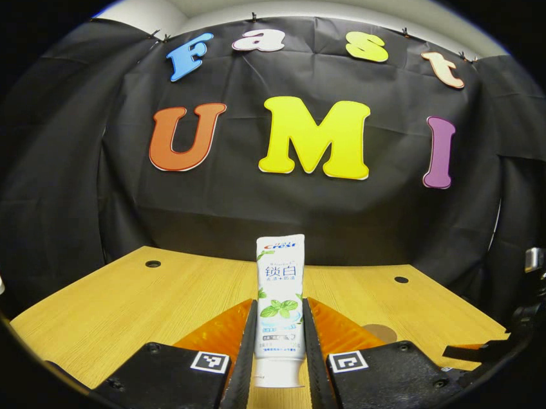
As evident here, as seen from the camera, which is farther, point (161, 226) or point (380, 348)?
point (161, 226)

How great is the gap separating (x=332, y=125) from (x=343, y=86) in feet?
0.647

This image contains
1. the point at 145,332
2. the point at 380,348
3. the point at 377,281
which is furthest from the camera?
the point at 377,281

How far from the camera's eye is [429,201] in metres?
0.586

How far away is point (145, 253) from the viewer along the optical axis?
0.608 metres

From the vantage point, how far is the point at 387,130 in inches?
22.60

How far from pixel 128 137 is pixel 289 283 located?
2.735ft

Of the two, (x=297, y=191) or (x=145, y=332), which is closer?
(x=145, y=332)

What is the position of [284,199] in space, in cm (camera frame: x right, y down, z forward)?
(3.6, -1.9, 62.7)

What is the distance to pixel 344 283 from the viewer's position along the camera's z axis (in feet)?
1.739

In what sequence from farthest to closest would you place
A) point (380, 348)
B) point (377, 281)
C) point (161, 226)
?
1. point (161, 226)
2. point (377, 281)
3. point (380, 348)

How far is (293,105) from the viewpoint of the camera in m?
0.613

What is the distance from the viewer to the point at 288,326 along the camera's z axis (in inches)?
3.82

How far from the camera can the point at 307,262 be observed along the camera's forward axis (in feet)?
2.155

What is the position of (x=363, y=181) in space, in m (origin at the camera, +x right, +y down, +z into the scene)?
(0.284, -0.089, 0.605)

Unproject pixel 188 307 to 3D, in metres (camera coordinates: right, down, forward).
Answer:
(-0.187, 0.246, 0.366)

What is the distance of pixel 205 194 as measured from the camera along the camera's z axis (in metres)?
0.632

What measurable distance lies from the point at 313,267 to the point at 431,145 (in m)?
0.643

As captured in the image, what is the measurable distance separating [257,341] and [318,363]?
45 millimetres

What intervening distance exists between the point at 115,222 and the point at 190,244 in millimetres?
353

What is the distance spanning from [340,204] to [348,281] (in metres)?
0.270

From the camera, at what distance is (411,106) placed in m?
0.549
